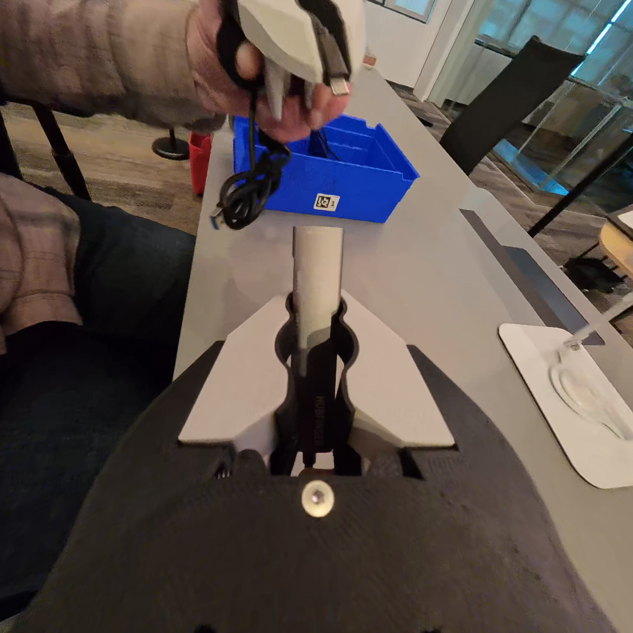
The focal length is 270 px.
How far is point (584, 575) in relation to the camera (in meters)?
0.25

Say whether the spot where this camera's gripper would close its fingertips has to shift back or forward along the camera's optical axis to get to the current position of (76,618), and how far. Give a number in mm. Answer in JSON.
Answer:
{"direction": "back", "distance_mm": 115}

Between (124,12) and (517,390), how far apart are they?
1.889ft

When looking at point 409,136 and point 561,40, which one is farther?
point 561,40

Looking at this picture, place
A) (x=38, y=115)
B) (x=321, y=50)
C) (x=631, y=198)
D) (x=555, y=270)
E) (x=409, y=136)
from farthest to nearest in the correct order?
(x=631, y=198)
(x=409, y=136)
(x=555, y=270)
(x=38, y=115)
(x=321, y=50)

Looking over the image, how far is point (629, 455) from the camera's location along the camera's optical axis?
1.110 ft

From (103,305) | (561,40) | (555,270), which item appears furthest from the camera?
(561,40)

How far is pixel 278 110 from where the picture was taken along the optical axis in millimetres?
171

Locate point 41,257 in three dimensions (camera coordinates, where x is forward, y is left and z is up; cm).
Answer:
(28.1, 29.1, 6.2)

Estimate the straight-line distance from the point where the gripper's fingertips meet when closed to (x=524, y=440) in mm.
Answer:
339

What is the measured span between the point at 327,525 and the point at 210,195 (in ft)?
1.62

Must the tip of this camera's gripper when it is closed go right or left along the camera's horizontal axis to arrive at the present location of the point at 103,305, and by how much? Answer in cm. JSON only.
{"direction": "left", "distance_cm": 27.1}

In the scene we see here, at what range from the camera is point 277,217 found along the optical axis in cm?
45.1

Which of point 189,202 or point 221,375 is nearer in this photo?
point 221,375

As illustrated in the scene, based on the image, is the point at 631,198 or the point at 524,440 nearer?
the point at 524,440

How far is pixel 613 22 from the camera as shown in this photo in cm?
387.7

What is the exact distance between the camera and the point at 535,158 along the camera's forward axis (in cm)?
367.0

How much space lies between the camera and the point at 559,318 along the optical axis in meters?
0.48

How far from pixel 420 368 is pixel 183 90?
321 millimetres

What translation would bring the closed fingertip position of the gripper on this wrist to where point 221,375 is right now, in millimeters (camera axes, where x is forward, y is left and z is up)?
(-72, 29, -33)

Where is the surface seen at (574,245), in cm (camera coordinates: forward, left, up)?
(246.2, -239.4, 65.6)

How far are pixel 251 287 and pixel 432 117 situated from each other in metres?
4.88

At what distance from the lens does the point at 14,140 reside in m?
1.41

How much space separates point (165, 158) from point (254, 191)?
77.40 inches

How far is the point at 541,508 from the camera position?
52mm

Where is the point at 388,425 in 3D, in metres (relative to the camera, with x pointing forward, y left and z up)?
(0.067, -0.018, -0.027)

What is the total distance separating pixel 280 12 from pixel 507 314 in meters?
0.50
